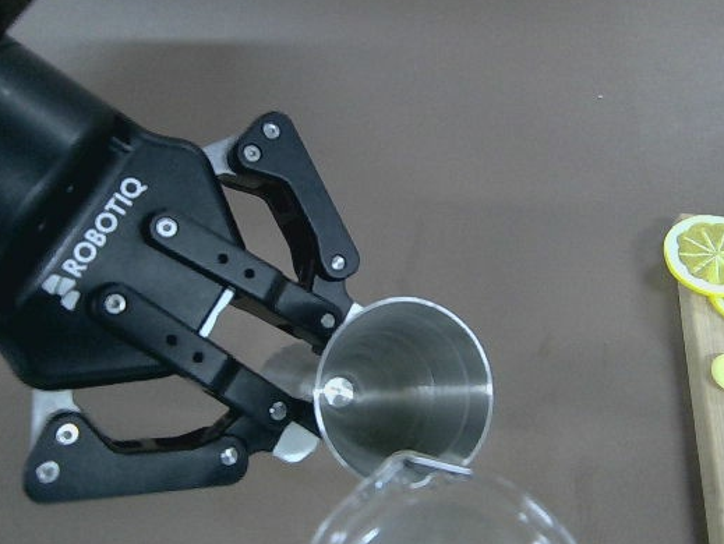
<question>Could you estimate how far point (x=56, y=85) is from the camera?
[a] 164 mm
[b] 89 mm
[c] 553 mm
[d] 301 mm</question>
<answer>[a] 164 mm</answer>
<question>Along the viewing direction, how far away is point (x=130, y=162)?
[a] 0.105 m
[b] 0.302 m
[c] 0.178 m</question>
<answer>[c] 0.178 m</answer>
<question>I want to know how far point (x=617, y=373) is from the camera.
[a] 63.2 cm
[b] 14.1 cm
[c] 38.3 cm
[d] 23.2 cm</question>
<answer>[c] 38.3 cm</answer>
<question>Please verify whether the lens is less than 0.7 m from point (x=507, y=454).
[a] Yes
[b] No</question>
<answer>[a] Yes</answer>
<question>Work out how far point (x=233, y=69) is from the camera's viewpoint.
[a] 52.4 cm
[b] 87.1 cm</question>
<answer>[a] 52.4 cm</answer>
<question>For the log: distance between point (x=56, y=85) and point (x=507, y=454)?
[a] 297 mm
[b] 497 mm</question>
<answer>[a] 297 mm</answer>
